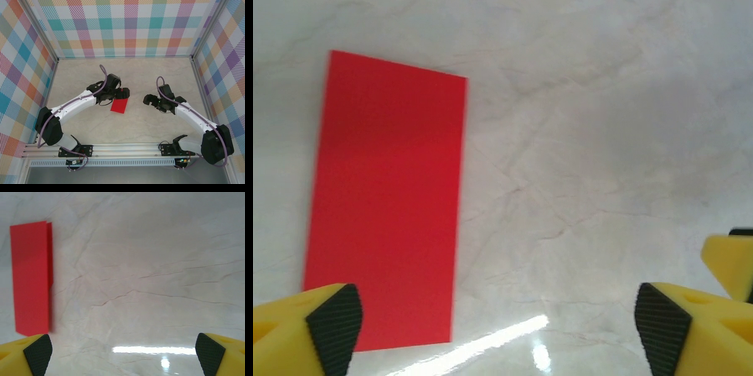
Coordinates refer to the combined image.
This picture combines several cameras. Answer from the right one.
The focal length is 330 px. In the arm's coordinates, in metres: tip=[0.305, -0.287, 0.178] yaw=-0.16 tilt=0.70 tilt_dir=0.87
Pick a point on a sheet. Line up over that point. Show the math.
Sheet: pixel (386, 200)
Where the gripper would land: (409, 252)
Error right in the picture: about -0.017 m
Error up in the picture: about 0.038 m
Picture right, in the arm's axes = (cos(yaw), sin(yaw)) = (cos(-0.16), sin(-0.16)) = (0.987, -0.159)
Picture up, in the arm's axes = (-sin(yaw), cos(yaw)) = (0.159, 0.987)
Move = error right * picture right + error up * picture up = -0.017 * (0.987, -0.159) + 0.038 * (0.159, 0.987) = (-0.011, 0.040) m
Goal = tip + move = (0.305, -0.287) + (-0.011, 0.040) = (0.294, -0.247) m
Length of the move = sqrt((-0.011)^2 + 0.040^2) = 0.041 m
Lined up to begin with (within 0.02 m)? 0.041 >= 0.02, so no
